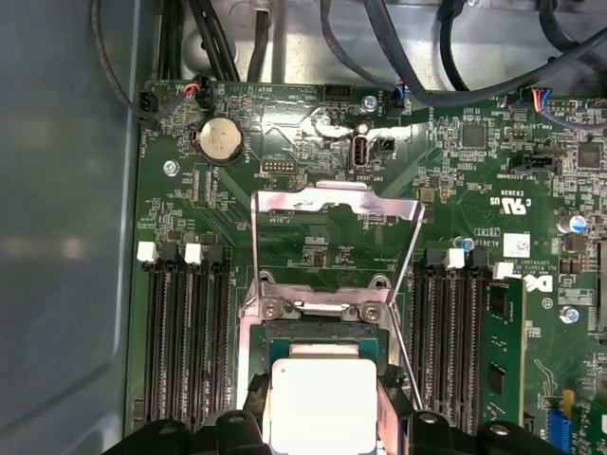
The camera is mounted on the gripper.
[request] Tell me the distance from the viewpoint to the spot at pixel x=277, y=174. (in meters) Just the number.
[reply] 0.182
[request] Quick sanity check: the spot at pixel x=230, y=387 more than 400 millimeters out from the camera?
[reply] no
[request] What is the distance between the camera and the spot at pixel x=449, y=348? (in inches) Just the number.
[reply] 7.0
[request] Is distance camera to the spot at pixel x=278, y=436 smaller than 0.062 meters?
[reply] no
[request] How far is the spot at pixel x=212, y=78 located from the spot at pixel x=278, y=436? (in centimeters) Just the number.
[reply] 17.6
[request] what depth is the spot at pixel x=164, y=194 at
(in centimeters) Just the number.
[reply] 18.1
